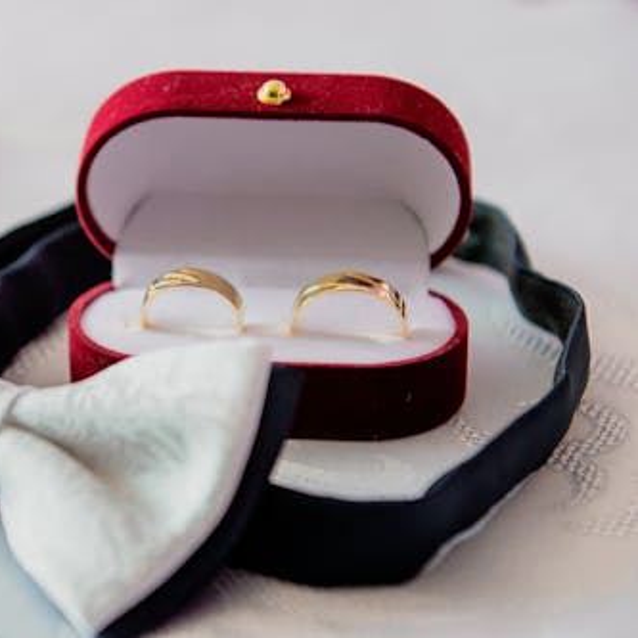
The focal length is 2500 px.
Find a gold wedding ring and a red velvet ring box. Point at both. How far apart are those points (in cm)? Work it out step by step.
Gold wedding ring: pixel (351, 288), depth ≈ 44.0 cm
Red velvet ring box: pixel (284, 232), depth ≈ 47.9 cm
Offset in the image plane ≈ 1.5 cm
Depth offset = 47.9 − 44.0 = 3.9 cm
Total distance = √(offset in the image plane² + depth offset²) = √(1.5² + 3.9²) = 4.2 cm
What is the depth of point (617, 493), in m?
0.421
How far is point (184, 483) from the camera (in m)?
0.385
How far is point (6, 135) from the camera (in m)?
0.601
